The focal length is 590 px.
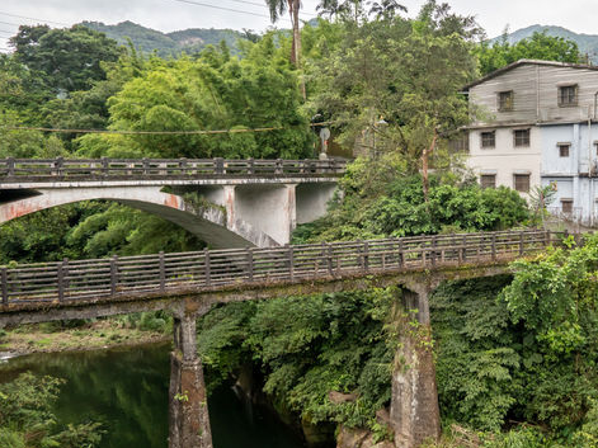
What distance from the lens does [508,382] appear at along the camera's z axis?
19.3m

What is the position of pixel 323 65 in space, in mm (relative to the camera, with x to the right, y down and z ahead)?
(1213, -7906, 29290)

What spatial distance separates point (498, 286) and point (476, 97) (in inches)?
532

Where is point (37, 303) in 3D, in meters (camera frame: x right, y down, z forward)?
(-6.55, 2.01, 14.99)

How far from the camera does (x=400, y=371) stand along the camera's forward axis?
63.8 feet

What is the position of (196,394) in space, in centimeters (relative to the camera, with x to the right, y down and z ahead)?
(-287, 476, 1649)

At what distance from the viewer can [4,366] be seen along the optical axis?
31952 millimetres

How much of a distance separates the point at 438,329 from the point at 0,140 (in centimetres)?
2449

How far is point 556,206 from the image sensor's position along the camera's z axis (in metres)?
29.0

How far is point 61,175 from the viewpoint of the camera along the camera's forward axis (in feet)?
74.0

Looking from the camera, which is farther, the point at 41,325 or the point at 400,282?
the point at 41,325

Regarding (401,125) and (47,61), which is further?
(47,61)

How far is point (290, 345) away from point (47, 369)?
1680 centimetres

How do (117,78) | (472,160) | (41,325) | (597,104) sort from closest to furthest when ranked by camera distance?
1. (597,104)
2. (472,160)
3. (41,325)
4. (117,78)

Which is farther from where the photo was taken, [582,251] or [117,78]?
[117,78]

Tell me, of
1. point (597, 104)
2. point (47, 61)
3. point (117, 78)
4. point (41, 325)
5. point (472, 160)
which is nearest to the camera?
point (597, 104)

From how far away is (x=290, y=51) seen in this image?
40802mm

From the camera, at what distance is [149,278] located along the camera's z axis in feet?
56.3

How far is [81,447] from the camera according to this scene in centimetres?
2046

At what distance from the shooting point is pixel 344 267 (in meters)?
19.2

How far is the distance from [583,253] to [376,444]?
9.94 m

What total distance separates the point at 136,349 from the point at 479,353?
2200 centimetres

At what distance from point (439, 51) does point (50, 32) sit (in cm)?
5462
